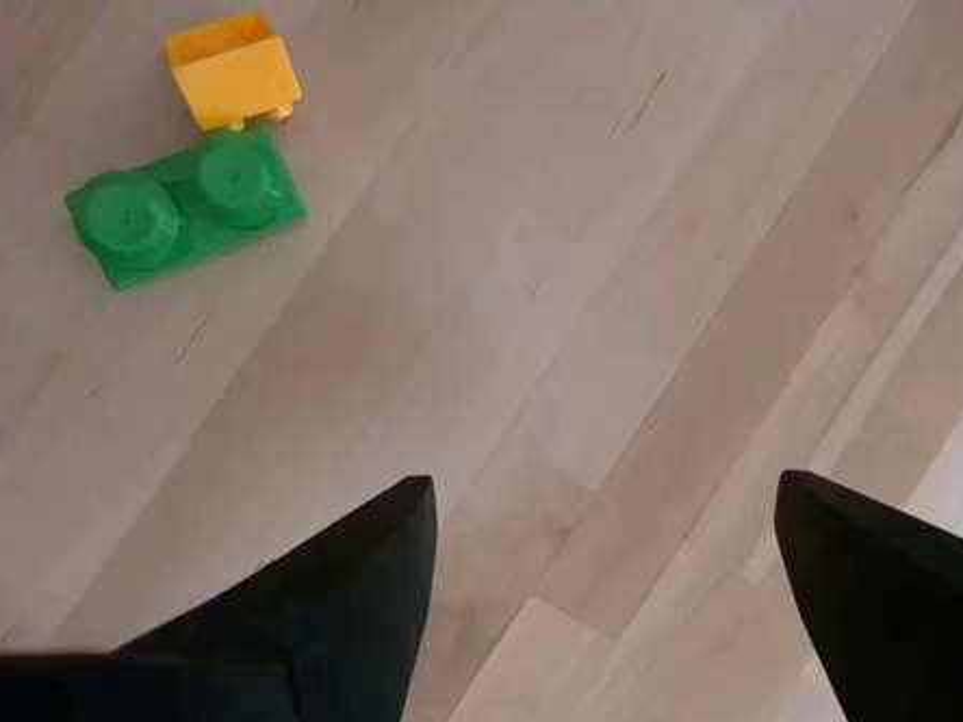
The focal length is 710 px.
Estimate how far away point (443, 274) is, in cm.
26.0
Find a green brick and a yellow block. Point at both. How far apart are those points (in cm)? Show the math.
Green brick: pixel (172, 213), depth: about 20.1 cm
Yellow block: pixel (228, 57), depth: about 20.0 cm
Gap in the image plane: about 4.7 cm
Depth gap = 20.1 - 20.0 = 0.1 cm
Straight-line distance = sqrt(gap in the image plane^2 + depth gap^2) = sqrt(4.7^2 + 0.1^2) = 4.7 cm
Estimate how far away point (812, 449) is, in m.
0.32
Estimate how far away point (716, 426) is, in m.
0.30
